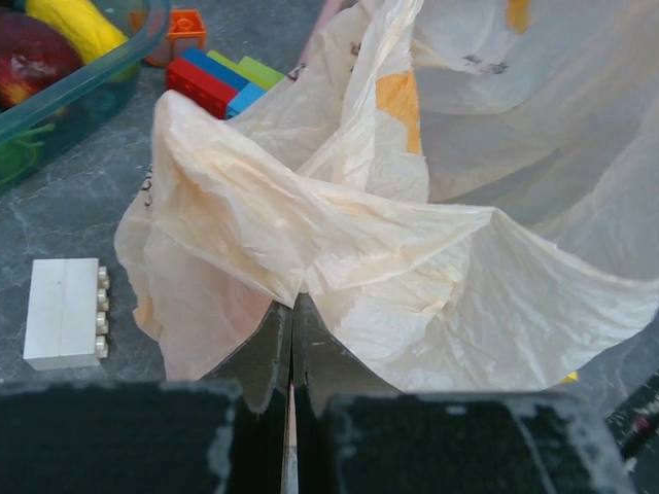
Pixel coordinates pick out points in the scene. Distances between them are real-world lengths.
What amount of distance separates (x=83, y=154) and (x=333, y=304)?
0.299m

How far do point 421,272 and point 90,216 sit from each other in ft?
0.883

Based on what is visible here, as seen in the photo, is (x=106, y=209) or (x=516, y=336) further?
(x=106, y=209)

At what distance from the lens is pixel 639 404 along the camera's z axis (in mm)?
422

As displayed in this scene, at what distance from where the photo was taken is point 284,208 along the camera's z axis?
136 mm

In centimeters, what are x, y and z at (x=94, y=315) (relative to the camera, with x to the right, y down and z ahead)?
(-14.5, 4.2, 26.4)

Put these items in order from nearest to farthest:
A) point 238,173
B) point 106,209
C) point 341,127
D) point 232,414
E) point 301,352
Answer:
point 232,414 → point 301,352 → point 238,173 → point 341,127 → point 106,209

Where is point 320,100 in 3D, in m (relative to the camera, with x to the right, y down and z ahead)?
(-0.004, -0.062, 0.190)

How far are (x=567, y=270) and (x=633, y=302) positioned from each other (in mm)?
29

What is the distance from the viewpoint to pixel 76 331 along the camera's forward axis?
25.7cm

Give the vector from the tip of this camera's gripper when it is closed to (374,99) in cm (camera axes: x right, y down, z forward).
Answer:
(3.0, -7.8, 3.0)

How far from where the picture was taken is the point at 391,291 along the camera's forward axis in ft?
0.524

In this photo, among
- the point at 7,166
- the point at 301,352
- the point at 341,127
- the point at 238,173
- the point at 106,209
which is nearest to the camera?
the point at 301,352

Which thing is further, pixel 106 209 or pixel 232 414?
pixel 106 209

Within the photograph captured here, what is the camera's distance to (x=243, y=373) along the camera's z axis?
0.270 feet

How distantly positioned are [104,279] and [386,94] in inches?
8.48

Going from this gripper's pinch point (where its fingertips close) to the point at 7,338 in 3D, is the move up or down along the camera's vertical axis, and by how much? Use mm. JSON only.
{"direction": "down", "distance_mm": 40}

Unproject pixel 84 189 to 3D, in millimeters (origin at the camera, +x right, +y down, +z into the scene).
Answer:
(-191, -44, 334)

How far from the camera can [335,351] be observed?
0.311ft

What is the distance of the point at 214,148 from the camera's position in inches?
4.95

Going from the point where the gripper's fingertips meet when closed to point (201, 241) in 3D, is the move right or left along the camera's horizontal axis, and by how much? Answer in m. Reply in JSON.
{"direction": "left", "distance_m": 0.028}

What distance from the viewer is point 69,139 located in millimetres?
333

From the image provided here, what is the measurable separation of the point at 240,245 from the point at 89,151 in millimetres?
286

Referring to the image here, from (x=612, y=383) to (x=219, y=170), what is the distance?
1.402 ft

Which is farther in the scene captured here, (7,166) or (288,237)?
(7,166)

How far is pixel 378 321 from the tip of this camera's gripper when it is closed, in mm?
31

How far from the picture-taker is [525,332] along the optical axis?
0.190 m
